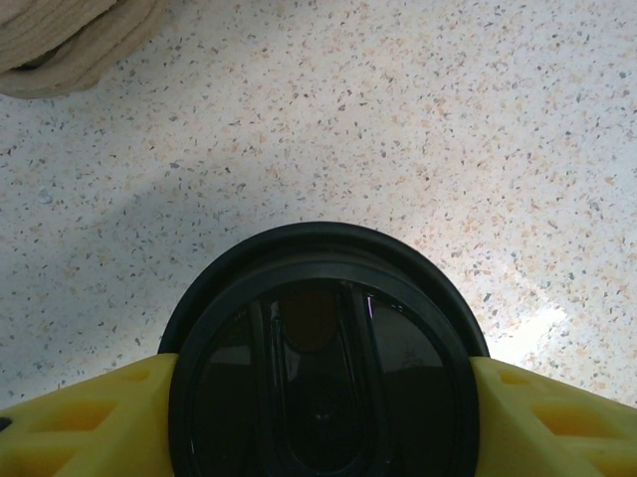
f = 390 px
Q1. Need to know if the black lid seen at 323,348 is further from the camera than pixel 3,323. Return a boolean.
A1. False

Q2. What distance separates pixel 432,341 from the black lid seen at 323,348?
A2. Best guess: 24mm.

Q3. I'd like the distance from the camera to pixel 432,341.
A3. It's 85mm away.

